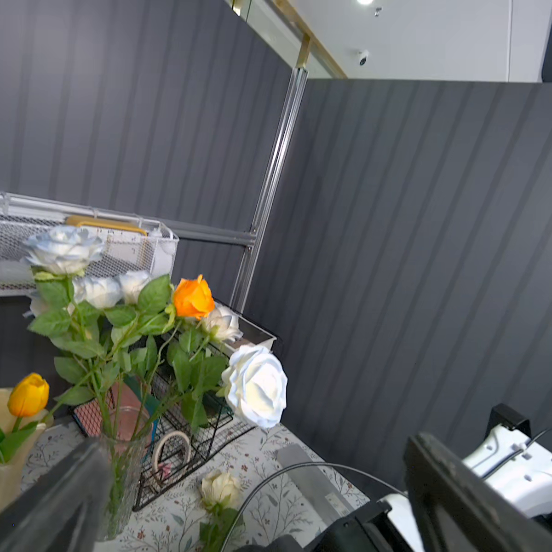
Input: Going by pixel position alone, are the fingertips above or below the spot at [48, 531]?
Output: Above
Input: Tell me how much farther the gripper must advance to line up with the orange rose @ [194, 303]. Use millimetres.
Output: 311 mm
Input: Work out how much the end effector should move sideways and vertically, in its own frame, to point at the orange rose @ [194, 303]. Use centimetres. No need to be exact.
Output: Left: 8 cm, then down: 14 cm
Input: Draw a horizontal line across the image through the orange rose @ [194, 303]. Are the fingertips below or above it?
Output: Below
